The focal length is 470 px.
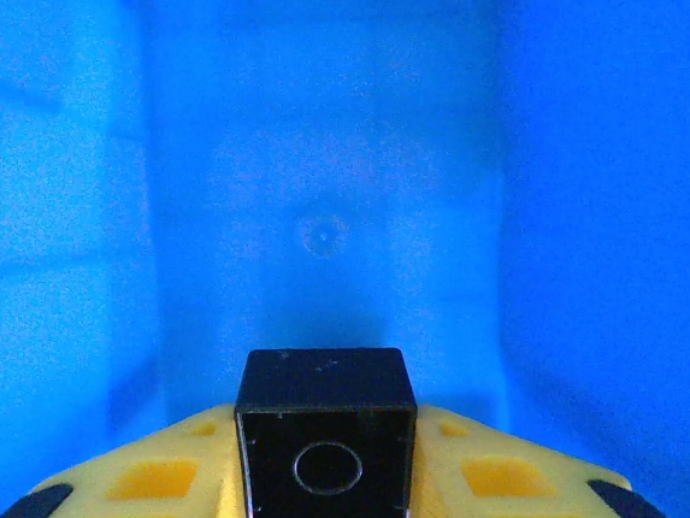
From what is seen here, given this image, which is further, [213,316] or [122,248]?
[213,316]

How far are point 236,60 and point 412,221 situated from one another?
8.2 centimetres

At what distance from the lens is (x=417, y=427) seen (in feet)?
0.262

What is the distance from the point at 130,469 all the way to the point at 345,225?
113mm

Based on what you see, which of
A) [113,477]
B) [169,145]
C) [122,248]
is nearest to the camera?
[113,477]

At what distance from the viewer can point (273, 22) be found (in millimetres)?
158

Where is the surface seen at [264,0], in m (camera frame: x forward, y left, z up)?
(0.157, 0.027, 0.087)

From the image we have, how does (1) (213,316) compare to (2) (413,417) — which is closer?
(2) (413,417)

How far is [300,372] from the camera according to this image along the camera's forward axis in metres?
0.089

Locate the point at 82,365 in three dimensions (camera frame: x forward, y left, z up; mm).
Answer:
(121, 69, -28)

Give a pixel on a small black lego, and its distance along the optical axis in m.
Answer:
(328, 446), 0.081 m

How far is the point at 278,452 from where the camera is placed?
0.080 m

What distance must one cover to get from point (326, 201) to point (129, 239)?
0.067 meters

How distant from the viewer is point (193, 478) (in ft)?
0.221

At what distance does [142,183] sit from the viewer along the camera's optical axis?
0.508ft

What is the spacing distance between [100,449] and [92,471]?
0.074 meters

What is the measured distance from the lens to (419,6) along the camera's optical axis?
160 mm

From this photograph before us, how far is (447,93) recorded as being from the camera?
0.164 meters
